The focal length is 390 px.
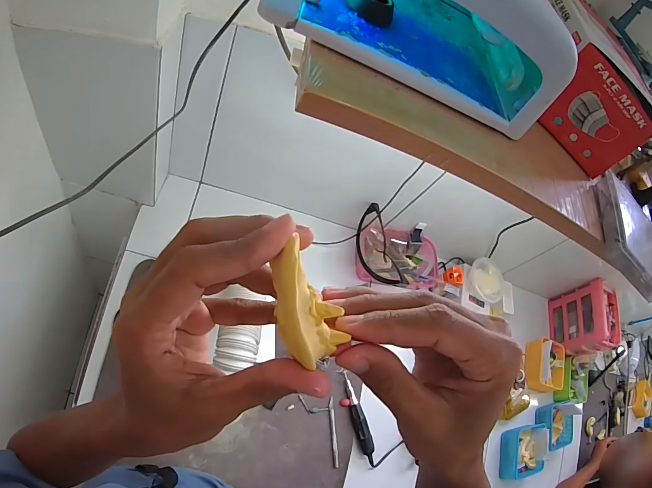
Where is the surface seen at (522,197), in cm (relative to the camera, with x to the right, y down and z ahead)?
(13.5, -3.0, 23.7)

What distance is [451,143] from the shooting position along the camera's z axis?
0.213 m

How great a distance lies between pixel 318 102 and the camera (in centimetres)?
19.3

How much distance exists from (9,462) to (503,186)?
0.429 meters

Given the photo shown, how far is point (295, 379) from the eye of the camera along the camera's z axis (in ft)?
0.491

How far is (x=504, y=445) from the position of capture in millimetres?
808

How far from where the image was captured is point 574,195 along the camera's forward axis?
268 mm

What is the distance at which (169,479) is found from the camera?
0.405 metres

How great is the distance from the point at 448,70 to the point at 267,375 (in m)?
0.218

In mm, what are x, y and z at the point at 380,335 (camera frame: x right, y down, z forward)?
(25, 39, 163)

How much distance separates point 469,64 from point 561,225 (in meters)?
0.134

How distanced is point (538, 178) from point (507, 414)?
79.4 cm

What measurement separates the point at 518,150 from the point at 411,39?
0.106m

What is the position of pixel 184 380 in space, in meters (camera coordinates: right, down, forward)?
(-0.060, 0.061, 0.156)

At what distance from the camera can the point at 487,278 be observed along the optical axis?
2.733 feet

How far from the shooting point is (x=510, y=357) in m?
0.161

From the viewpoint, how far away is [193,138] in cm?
69.1
